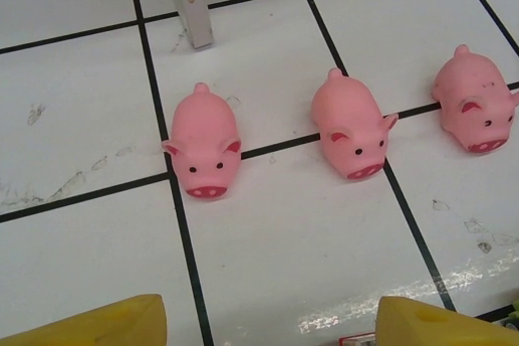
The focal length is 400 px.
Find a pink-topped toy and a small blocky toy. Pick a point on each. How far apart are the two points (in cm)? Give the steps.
Pink-topped toy: at (203, 147), depth ≈ 16.7 cm
Small blocky toy: at (348, 118), depth ≈ 17.3 cm
Difference in the image plane ≈ 6.4 cm
Depth difference = 17.3 - 16.7 = 0.6 cm
Straight-line distance = √(difference in the image plane² + depth difference²) = √(6.4² + 0.6²) = 6.4 cm
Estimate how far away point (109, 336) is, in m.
0.070
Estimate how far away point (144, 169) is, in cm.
19.0
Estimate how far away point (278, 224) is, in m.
0.179
